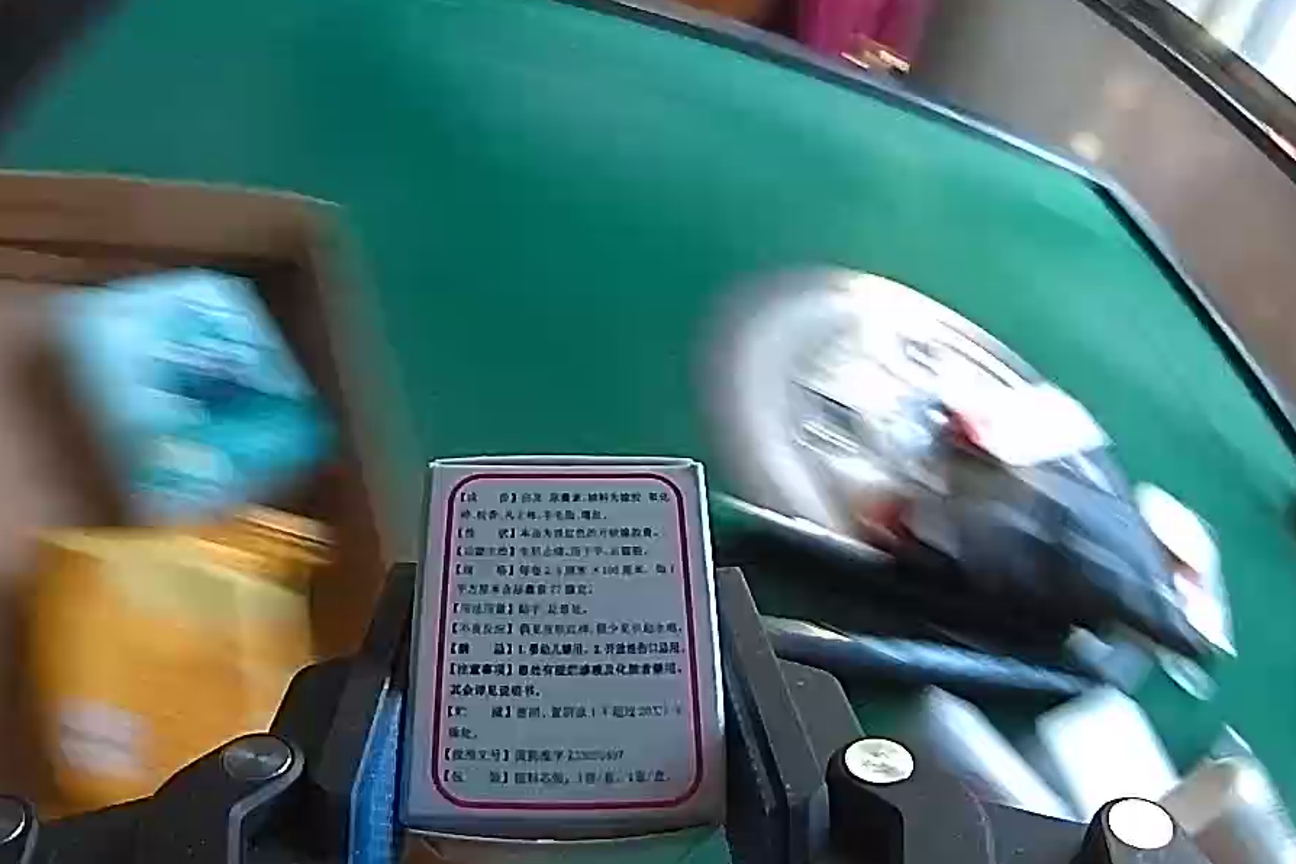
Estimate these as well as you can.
Which way, left or right, should the blue tissue pack be pushed, as seen from the camera, to bring it to the middle of the picture?
(A) right
(B) left

(A) right

Would panning the wrist camera slightly right bring the blue tissue pack nearer the image centre?
(A) no
(B) yes

(A) no

